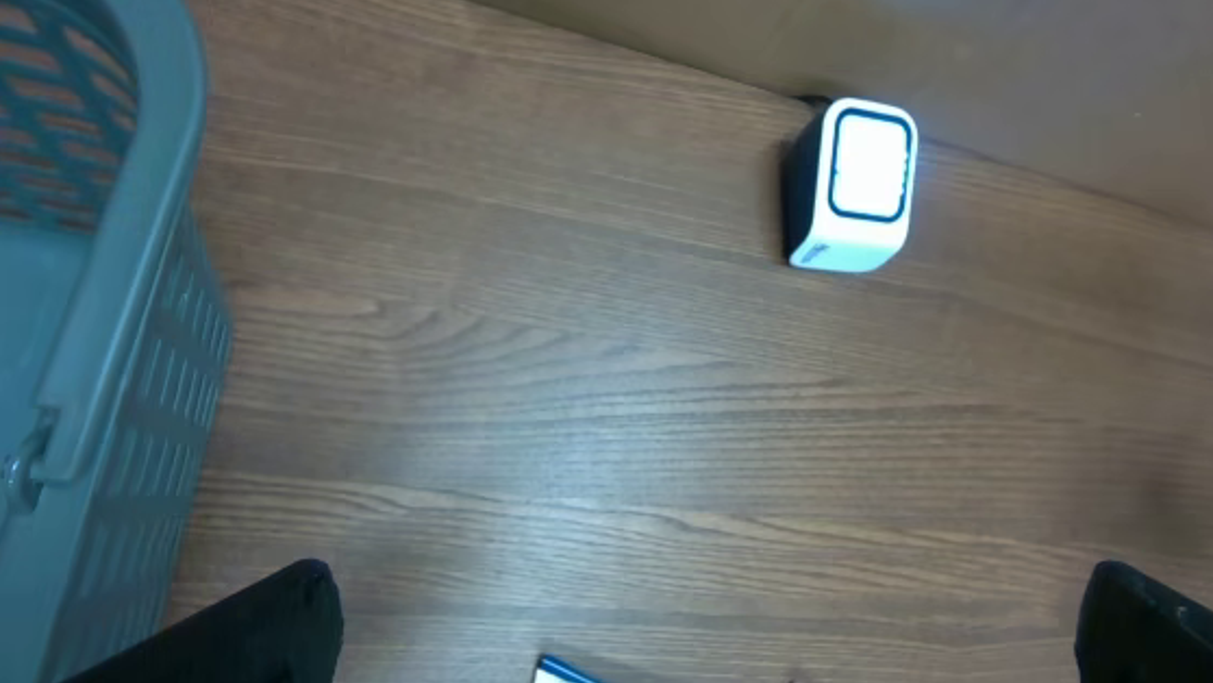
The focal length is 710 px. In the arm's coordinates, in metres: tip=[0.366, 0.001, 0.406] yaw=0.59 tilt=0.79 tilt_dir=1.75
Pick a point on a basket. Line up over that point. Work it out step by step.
Basket: at (111, 301)
Where the gripper would land: (461, 541)
Error right in the image ≈ -0.122 m
Error up in the image ≈ 0.070 m
Image right, in the arm's axes = (cos(yaw), sin(yaw)) = (cos(0.59), sin(0.59)) = (0.831, 0.556)
Image up, in the arm's axes = (-sin(yaw), cos(yaw)) = (-0.556, 0.831)
Move = error right × image right + error up × image up = -0.122 × (0.831, 0.556) + 0.070 × (-0.556, 0.831) = (-0.140, -0.010) m
New position = tip + move = (0.366, 0.001) + (-0.140, -0.010) = (0.226, -0.009) m
Distance to move = √((-0.140)² + (-0.010)²) = 0.140 m
Already lined up (within 0.02 m)? 0.140 ≥ 0.02, so no
